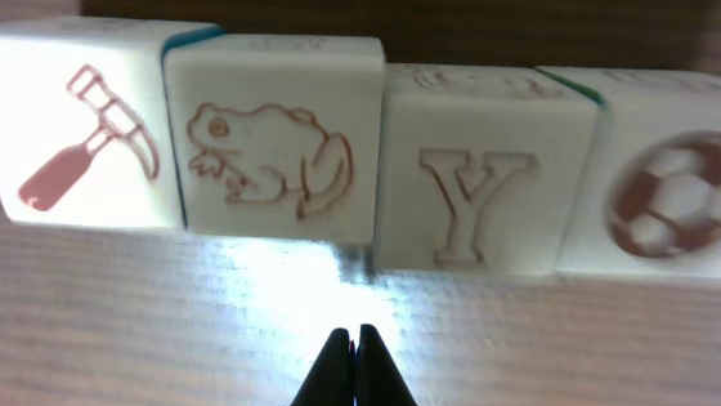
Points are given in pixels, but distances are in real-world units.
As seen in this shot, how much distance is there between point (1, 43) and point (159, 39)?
0.02 metres

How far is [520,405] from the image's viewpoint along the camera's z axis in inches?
4.89

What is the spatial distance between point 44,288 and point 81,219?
0.06 m

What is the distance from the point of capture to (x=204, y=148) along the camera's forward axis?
6.1cm

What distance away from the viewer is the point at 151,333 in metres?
0.12

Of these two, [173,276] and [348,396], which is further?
[173,276]

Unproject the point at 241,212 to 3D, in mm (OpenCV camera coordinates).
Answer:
(-19, 1, 65)

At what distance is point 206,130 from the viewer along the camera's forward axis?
0.06 metres

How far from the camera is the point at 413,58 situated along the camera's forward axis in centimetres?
8.3

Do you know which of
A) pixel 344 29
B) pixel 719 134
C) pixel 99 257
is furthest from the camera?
pixel 99 257

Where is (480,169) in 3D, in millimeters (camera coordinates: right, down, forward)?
(17, -5, 61)

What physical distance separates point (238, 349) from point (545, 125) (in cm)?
9.9

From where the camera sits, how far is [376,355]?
7.9cm

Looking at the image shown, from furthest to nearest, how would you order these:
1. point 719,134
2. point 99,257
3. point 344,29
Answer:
1. point 99,257
2. point 344,29
3. point 719,134

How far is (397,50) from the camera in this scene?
0.269 feet

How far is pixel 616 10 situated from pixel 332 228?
66 millimetres

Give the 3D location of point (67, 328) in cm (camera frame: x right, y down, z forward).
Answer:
(-8.3, 3.6, 11.5)

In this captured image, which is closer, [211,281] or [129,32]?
[129,32]

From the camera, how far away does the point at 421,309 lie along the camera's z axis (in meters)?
0.11

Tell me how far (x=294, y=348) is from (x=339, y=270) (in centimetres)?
3.0

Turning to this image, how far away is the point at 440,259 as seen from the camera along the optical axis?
6.8cm

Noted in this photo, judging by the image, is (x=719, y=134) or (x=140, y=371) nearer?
(x=719, y=134)

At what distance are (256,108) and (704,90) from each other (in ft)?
0.22
